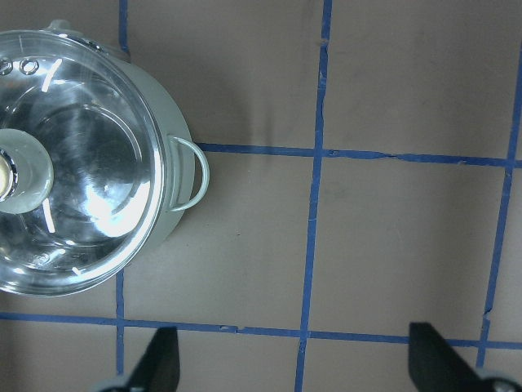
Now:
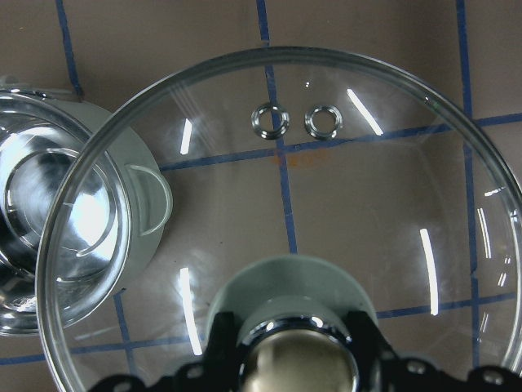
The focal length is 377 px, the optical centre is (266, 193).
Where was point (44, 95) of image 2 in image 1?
[97, 47]
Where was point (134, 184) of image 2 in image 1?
[173, 157]
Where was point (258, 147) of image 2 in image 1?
[296, 145]
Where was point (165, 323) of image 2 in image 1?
[162, 307]
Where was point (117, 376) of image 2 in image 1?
on the gripper
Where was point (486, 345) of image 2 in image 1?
hidden
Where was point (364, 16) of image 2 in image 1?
[428, 35]
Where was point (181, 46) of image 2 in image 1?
[239, 28]
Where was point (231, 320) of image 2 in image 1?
moved
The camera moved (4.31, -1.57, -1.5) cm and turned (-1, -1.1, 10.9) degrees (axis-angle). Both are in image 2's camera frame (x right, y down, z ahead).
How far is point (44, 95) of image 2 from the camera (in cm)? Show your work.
In image 1: (97, 47)
Lens distortion: small
Corrected for the turn = (97, 47) rotated by (1, 1.1, -10.9) degrees = (80, 75)
Disparity in x = 80 - 44 = 36 px
Pixels from centre = 80 - 266 = -186 px
Depth = (focal length × move right - pixels from centre × move ahead) / disparity = (377 × 4.31 - (-186) × (-1.5)) / 36 = (1624.87 - 279) / 36 = 1345.87 / 36 = 37.4 cm
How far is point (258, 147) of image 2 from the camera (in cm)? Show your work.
In image 1: (296, 145)
Lens distortion: small
Corrected for the turn = (296, 145) rotated by (1, 1.1, -10.9) degrees = (293, 133)
Disparity in x = 293 - 258 = 35 px
Pixels from centre = 293 - 266 = 27 px
Depth = (focal length × move right - pixels from centre × move ahead) / disparity = (377 × 4.31 - 27 × (-1.5)) / 35 = (1624.87 - (-40.5)) / 35 = 1665.37 / 35 = 47.6 cm
